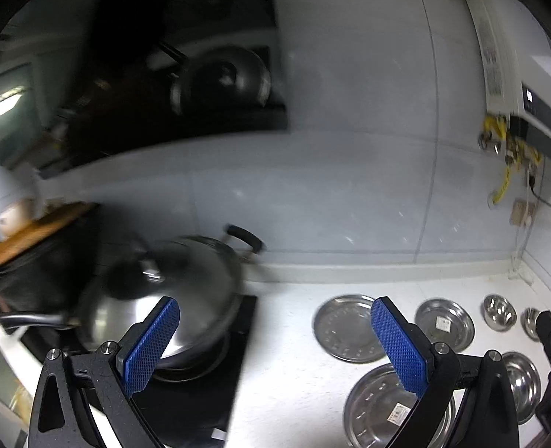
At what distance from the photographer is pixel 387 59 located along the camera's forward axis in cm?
36.8

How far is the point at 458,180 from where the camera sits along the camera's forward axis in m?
0.47

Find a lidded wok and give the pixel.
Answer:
(196, 288)

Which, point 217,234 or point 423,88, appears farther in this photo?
point 217,234

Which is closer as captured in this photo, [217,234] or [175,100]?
[175,100]

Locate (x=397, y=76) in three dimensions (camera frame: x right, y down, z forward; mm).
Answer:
(277, -340, 382)

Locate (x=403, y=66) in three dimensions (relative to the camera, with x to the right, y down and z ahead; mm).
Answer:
(293, -367, 368)

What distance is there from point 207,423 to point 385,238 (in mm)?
597

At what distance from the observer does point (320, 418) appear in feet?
0.95

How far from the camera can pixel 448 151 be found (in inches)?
17.32

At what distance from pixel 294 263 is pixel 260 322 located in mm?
186

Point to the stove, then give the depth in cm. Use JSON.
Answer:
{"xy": [198, 403], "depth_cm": 31.1}

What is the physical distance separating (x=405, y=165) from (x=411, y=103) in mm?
157

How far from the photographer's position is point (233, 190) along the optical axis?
0.54m

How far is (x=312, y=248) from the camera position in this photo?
0.59 m

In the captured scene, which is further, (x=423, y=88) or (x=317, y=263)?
(x=317, y=263)

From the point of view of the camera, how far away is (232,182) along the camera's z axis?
20.92 inches

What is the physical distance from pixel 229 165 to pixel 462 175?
62.0 centimetres

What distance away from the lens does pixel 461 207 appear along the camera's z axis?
499 millimetres
